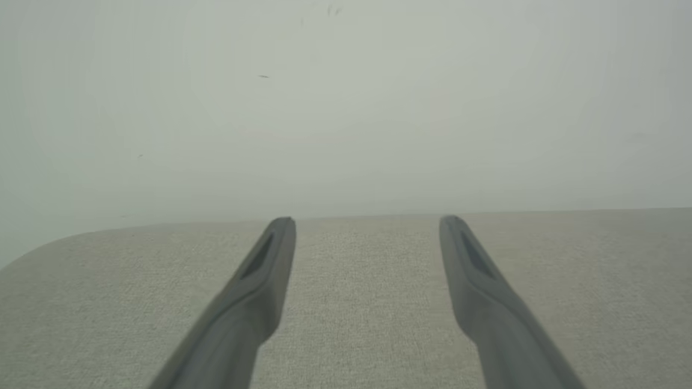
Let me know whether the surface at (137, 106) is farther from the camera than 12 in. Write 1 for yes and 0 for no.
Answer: 1
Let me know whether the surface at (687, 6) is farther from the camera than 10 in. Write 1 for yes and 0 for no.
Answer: 1
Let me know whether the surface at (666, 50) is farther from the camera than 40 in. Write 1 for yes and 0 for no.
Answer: 0
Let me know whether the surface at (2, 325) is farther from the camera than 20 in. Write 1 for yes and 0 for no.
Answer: 0
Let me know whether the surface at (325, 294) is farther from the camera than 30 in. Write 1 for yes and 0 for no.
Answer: 0
